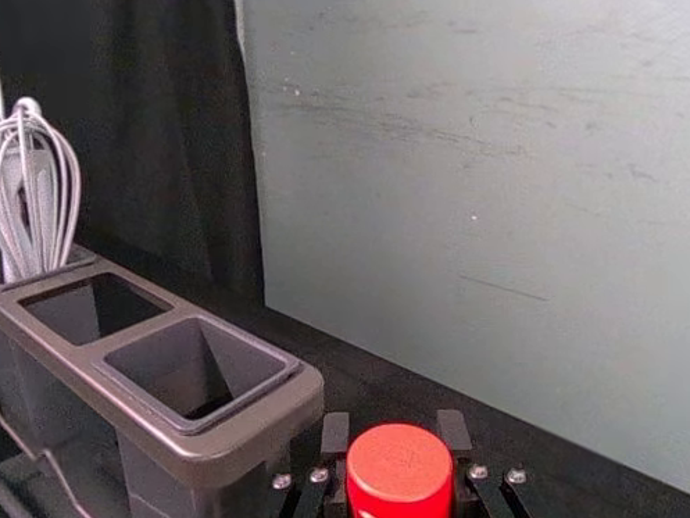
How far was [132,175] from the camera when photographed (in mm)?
905

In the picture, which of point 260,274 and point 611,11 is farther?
point 260,274

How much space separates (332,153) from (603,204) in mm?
403

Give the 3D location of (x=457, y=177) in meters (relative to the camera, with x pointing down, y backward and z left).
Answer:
(-0.109, -0.718, -0.149)

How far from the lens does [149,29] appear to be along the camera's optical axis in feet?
2.71

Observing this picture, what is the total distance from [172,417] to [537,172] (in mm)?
572

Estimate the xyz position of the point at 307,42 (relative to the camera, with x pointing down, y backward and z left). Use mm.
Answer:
(-327, -808, 56)

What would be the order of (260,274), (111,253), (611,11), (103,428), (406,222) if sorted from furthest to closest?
(260,274) → (406,222) → (111,253) → (611,11) → (103,428)

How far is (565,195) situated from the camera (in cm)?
63.6

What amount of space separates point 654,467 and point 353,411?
46.7 cm

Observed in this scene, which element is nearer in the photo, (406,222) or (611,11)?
(611,11)

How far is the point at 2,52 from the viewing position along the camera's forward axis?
28.86 inches

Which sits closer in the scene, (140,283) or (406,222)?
(140,283)

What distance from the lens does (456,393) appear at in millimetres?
454

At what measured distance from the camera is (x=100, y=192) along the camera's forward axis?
0.89m

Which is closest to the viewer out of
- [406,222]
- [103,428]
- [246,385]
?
[246,385]

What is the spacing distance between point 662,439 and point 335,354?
0.44m

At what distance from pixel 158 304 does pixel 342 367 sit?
0.25 m

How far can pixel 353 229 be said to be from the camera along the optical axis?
2.840 ft

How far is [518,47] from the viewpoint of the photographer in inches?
24.22

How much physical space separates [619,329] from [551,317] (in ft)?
0.27

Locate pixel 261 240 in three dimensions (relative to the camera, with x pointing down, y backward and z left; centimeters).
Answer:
(-3.4, -101.9, 15.4)

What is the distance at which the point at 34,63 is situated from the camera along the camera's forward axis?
0.76 meters
